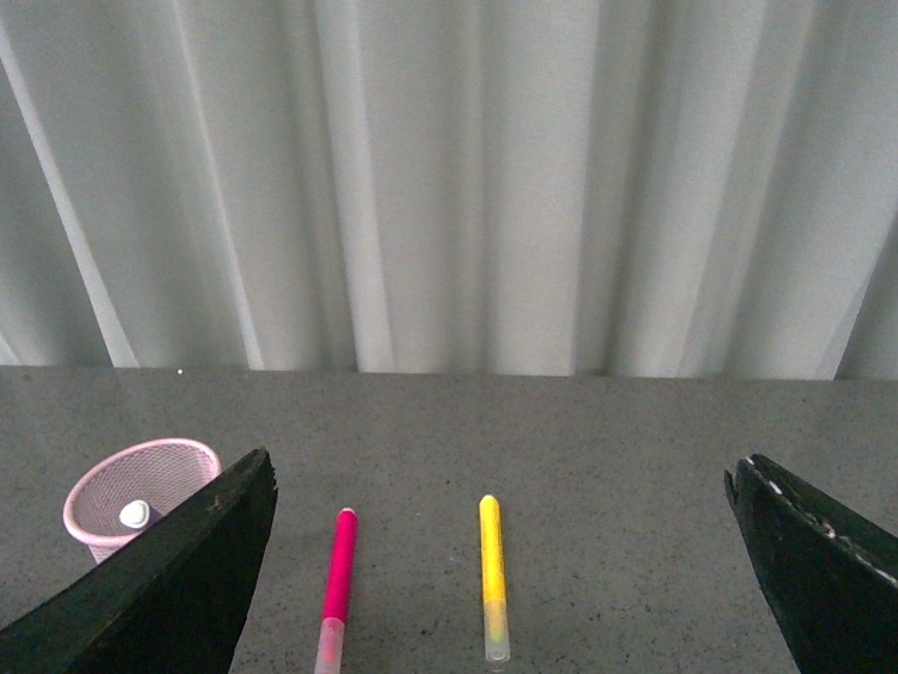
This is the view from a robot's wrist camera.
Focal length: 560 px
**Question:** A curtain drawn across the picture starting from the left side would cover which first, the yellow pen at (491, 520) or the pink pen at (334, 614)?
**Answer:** The pink pen

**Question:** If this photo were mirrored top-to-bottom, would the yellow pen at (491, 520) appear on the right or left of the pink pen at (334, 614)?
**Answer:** Right

